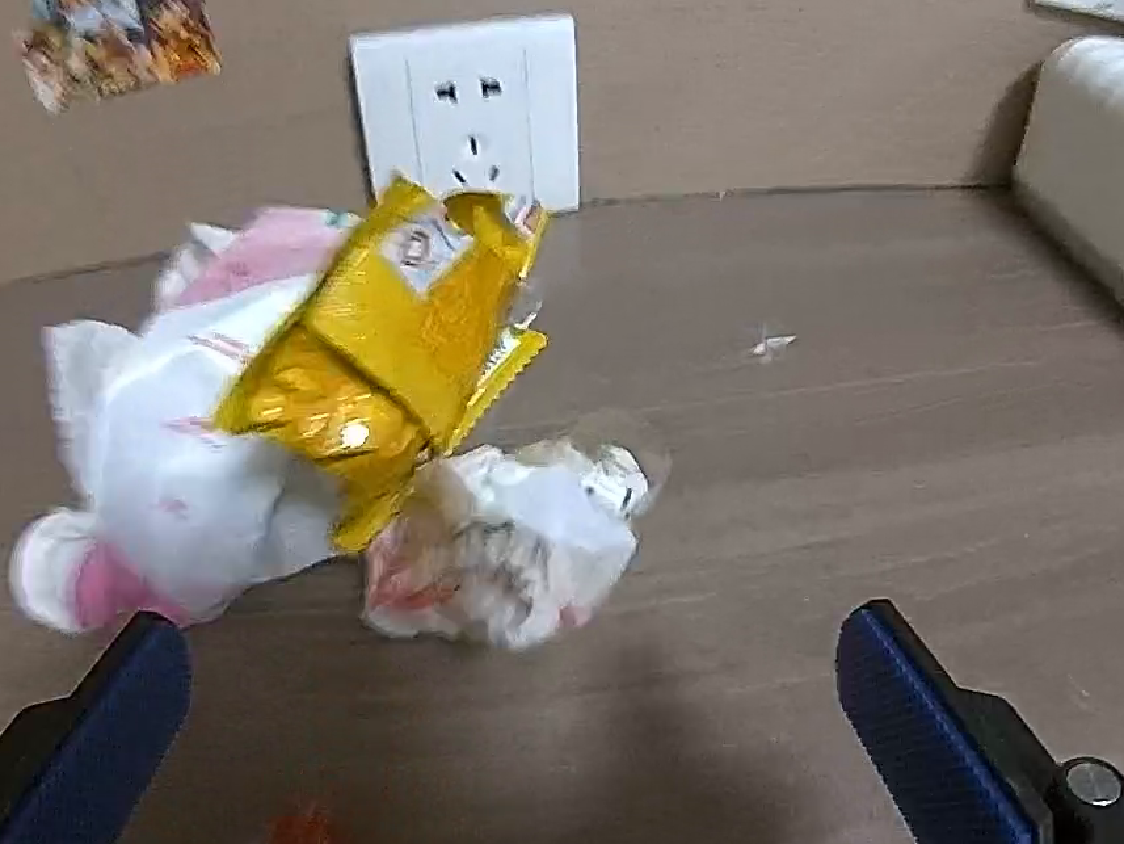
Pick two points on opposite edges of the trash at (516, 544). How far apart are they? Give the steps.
Real size: about 3.9 cm
Edge pixels: (491, 446), (541, 642)
Size in the image = sqrt((541 - 491)^2 + (642 - 446)^2) = 202 px
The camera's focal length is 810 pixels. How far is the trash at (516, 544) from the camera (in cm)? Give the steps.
Distance from the camera = focal length * real size / size in the image = 810 * 3.9 / 202 = 15.6 cm
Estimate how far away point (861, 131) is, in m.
0.324
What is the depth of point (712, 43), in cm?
29.6
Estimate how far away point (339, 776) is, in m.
0.162
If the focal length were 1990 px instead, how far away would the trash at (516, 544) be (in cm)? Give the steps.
Distance from the camera = focal length * real size / size in the image = 1990 * 3.9 / 202 = 38.4 cm
